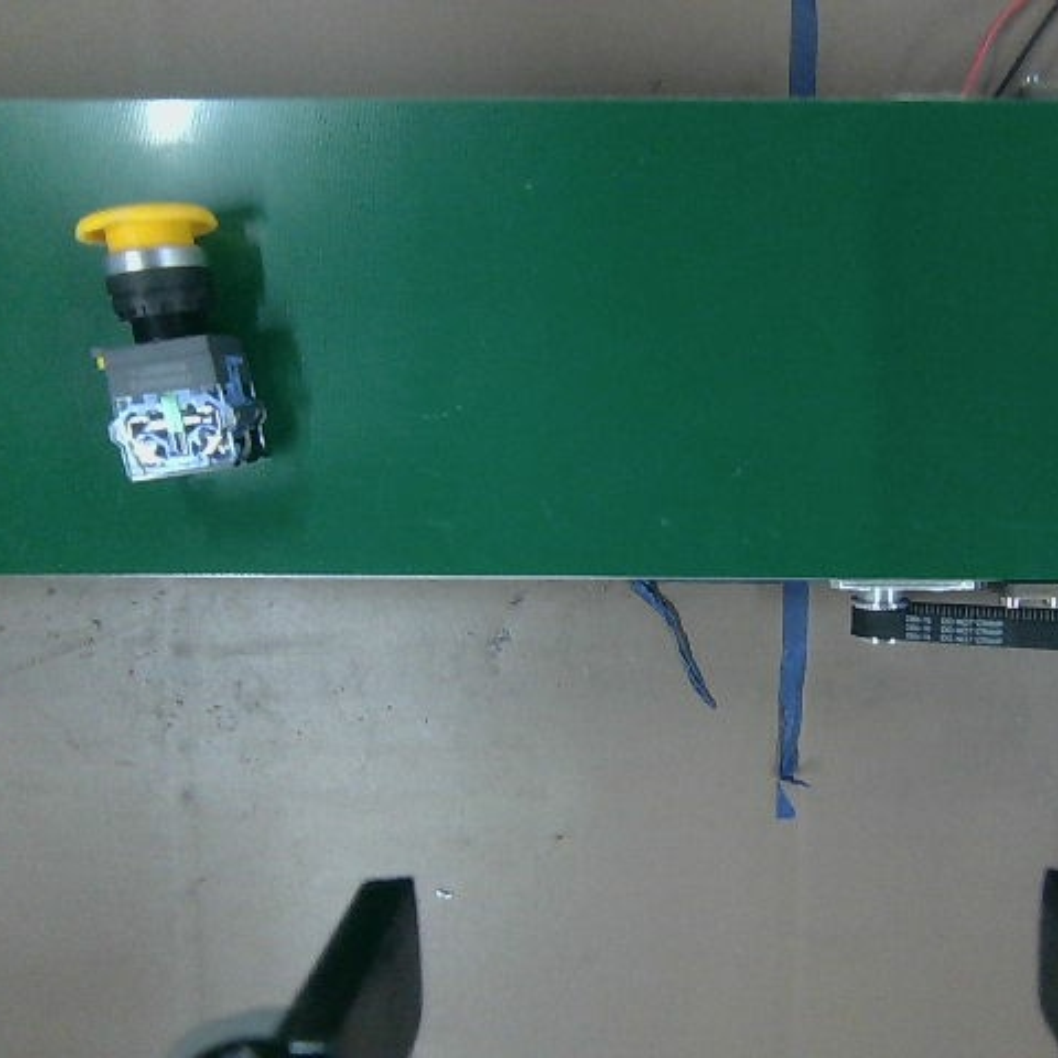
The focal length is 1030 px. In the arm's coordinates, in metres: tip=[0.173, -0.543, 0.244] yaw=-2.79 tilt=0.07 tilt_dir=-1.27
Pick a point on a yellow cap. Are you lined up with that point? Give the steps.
Yellow cap: at (142, 225)
Where the gripper would land: (678, 647)
Gap right in the image ≈ -0.160 m
Gap up in the image ≈ 0.145 m
Image right, in the arm's axes = (cos(yaw), sin(yaw)) = (cos(-2.79), sin(-2.79)) = (-0.939, -0.344)
Image up, in the arm's axes = (-sin(yaw), cos(yaw)) = (0.344, -0.939)
Move = gap right × image right + gap up × image up = -0.160 × (-0.939, -0.344) + 0.145 × (0.344, -0.939) = (0.200, -0.081) m
New position = tip + move = (0.173, -0.543) + (0.200, -0.081) = (0.373, -0.624) m
Distance to move = √(0.200² + (-0.081)²) = 0.216 m
Lined up (within 0.02 m)? 0.216 ≥ 0.02, so no
